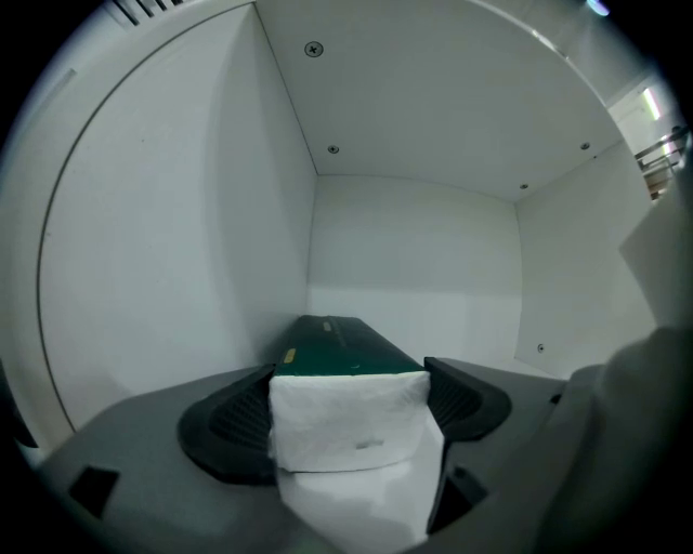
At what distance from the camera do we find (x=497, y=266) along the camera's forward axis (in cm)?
21.4

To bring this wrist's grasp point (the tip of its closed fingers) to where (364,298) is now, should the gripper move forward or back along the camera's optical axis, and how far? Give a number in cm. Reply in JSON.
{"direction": "forward", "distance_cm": 11.7}

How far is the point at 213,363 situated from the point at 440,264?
0.27 metres

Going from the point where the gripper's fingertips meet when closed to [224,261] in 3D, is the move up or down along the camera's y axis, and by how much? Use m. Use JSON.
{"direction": "up", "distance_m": 0.062}

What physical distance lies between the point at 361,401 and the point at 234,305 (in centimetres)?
8.5

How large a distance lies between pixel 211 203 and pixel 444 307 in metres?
0.27

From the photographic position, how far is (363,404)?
6.4 centimetres

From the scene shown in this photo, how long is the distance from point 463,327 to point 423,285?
9.8cm

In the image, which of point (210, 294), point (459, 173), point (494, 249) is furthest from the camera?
point (494, 249)

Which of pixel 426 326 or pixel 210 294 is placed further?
pixel 426 326

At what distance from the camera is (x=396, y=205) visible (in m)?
0.23

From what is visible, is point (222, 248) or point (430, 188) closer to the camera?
point (222, 248)

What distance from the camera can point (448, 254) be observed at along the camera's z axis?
0.22 metres

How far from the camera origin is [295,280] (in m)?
0.18

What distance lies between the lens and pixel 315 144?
17.0 cm

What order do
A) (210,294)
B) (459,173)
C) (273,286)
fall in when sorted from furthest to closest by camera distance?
(459,173) > (273,286) > (210,294)

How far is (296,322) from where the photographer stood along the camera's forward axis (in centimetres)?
18.4

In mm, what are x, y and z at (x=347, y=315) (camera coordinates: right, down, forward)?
(-1, 53, 229)

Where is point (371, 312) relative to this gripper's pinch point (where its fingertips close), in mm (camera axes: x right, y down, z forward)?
(26, -5, 117)

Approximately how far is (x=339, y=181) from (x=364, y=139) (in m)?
0.08

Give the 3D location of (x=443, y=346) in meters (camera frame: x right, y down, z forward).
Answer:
(0.147, 0.106, 0.220)

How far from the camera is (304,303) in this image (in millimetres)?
221

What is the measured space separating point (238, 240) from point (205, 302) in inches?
1.59

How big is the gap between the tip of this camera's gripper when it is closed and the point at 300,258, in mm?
132

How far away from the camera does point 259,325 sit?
110 millimetres

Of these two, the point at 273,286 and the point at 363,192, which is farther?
the point at 363,192

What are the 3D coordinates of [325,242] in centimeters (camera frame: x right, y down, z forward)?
(-3.2, -5.1, 23.1)
